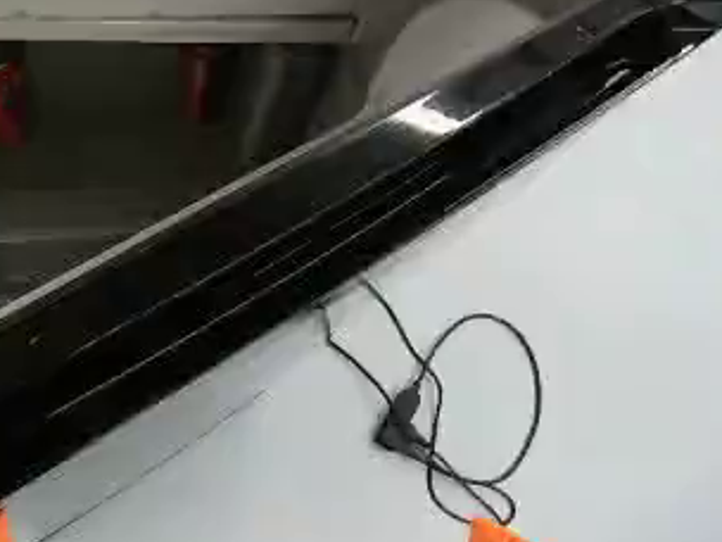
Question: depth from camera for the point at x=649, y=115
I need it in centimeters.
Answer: 165.2 cm

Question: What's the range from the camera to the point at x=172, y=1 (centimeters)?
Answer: 33.6 cm

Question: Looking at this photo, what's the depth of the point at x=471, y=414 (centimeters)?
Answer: 113.8 cm

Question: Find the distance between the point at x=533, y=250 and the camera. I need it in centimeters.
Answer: 135.1 cm

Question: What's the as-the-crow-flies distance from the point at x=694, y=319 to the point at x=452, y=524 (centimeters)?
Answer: 78.4 cm

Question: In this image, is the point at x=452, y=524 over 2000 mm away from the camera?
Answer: no

